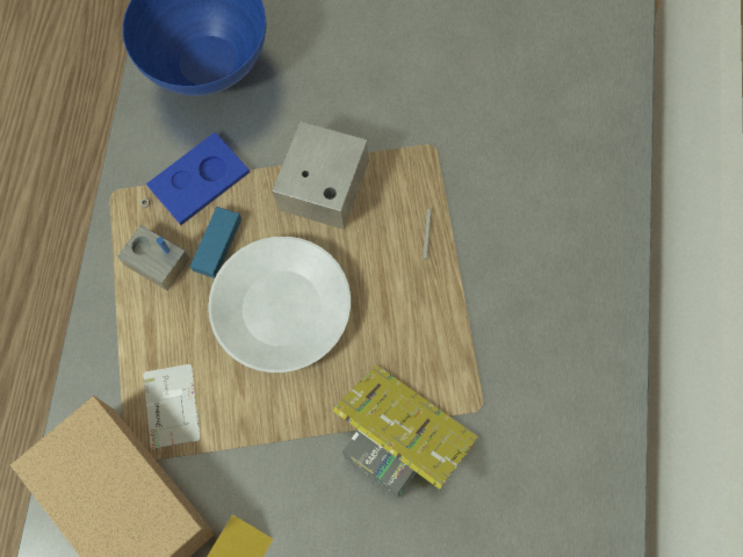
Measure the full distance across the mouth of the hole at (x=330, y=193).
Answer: about 1.5 cm
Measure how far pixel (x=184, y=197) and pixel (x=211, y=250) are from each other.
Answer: about 8.0 cm
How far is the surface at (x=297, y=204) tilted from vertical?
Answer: about 1°
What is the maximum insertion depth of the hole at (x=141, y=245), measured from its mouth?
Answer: about 1.2 cm
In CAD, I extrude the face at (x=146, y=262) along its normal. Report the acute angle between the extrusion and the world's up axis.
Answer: about 0°
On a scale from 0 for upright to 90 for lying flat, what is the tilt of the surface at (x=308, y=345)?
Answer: about 60°
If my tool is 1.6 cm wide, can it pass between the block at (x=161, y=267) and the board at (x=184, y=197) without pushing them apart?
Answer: yes
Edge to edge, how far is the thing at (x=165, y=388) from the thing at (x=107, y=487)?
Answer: about 0.5 cm
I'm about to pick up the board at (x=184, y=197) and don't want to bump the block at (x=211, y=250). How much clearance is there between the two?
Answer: about 1.6 cm
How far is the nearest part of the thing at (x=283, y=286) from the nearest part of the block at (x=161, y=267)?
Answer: about 4.5 cm
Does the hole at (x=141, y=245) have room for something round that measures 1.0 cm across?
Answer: yes
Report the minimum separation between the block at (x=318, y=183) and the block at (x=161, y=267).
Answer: about 11.6 cm
